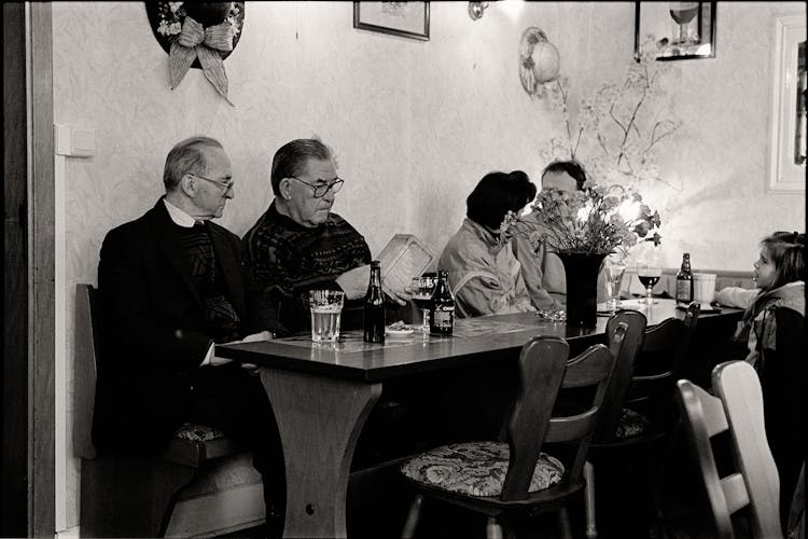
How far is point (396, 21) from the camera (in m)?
4.586
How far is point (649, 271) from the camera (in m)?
5.719
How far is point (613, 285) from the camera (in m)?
4.145
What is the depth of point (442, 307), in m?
3.000
